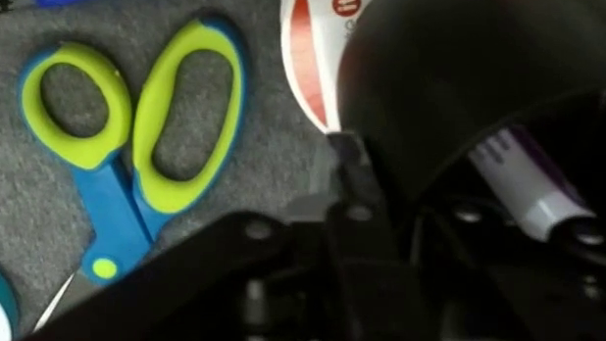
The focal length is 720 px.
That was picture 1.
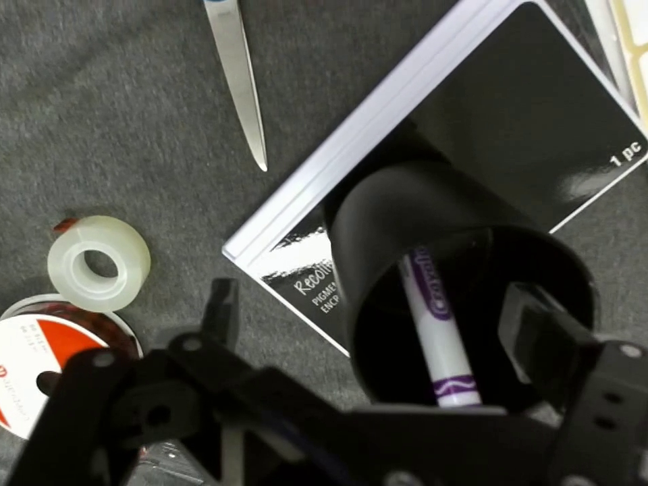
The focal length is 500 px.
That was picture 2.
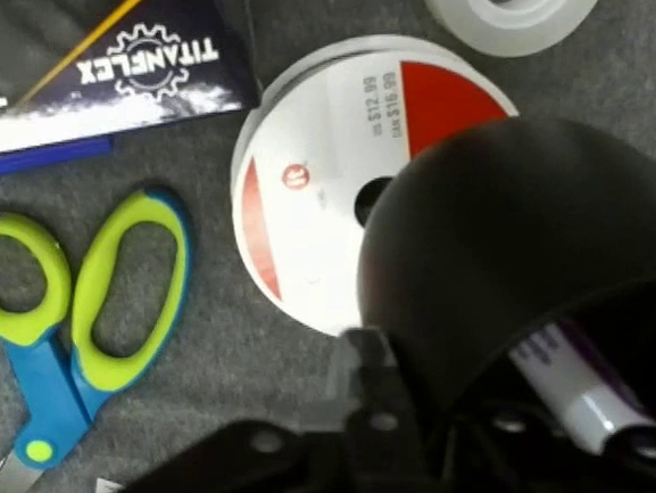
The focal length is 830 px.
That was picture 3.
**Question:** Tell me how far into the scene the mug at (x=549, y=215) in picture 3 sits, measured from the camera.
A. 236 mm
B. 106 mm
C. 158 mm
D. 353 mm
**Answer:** C. 158 mm

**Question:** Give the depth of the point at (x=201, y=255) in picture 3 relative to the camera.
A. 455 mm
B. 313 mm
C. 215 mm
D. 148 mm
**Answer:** B. 313 mm

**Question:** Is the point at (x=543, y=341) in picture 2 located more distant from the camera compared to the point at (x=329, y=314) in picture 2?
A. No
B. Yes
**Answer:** A. No

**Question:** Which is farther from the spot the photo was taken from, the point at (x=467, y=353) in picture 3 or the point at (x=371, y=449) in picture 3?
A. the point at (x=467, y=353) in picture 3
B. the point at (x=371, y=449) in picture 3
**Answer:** A. the point at (x=467, y=353) in picture 3

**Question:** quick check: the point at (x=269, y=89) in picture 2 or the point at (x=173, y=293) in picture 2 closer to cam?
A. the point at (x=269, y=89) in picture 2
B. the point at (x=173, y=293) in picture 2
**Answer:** A. the point at (x=269, y=89) in picture 2

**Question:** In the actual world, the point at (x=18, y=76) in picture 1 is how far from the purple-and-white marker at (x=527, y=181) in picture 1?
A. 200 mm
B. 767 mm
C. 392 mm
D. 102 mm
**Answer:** A. 200 mm

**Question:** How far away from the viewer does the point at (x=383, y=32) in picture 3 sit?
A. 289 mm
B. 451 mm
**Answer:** A. 289 mm

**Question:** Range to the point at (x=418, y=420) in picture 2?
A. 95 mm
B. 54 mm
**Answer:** A. 95 mm

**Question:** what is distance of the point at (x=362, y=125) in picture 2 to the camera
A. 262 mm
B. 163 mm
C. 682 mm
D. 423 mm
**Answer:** A. 262 mm

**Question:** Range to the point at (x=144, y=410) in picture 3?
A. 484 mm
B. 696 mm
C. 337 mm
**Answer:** C. 337 mm

